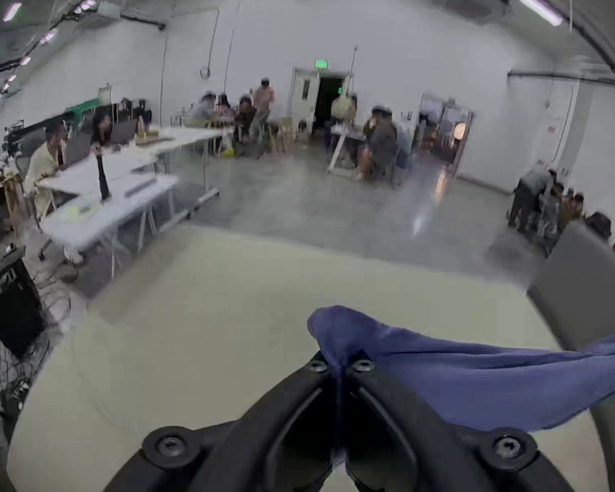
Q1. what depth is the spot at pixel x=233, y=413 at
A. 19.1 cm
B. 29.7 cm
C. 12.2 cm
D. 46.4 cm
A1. D. 46.4 cm

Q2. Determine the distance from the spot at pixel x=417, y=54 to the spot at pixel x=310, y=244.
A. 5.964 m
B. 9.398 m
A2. A. 5.964 m

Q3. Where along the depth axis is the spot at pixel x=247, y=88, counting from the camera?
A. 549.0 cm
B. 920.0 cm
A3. A. 549.0 cm

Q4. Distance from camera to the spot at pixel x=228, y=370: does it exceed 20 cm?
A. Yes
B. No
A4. A. Yes

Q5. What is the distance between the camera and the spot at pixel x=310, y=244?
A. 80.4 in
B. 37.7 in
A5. A. 80.4 in

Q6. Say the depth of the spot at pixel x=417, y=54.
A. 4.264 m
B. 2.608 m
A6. A. 4.264 m

